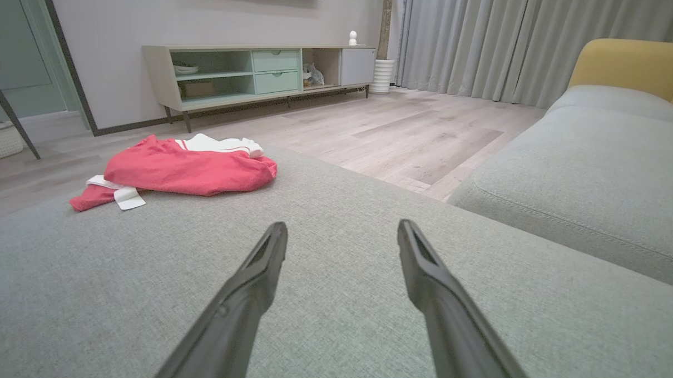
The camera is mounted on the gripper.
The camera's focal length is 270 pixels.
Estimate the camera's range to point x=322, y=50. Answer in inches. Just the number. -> 105.2
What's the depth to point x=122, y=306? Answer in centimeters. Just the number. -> 19.6
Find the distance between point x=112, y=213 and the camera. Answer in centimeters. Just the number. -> 31.2
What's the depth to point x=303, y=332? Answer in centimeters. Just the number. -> 17.4
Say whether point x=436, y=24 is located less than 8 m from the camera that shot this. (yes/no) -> yes
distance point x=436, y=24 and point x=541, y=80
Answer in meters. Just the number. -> 1.355
